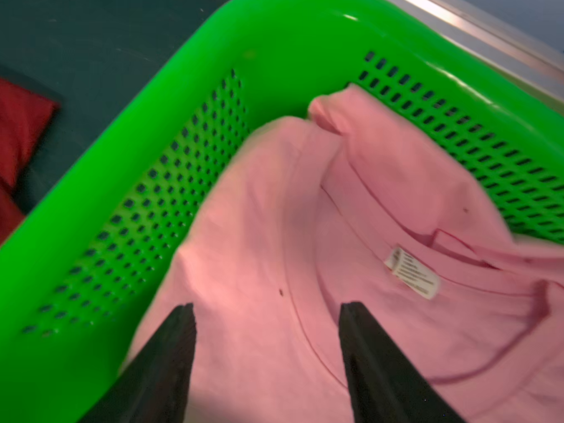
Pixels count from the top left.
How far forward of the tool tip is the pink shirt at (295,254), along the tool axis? About 7 cm.
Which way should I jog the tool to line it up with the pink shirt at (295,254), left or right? Right, no doubt.
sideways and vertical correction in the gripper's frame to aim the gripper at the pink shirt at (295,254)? The gripper should go 2 cm right and 3 cm down.
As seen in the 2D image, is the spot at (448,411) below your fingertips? Yes.
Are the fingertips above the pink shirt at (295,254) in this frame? No.
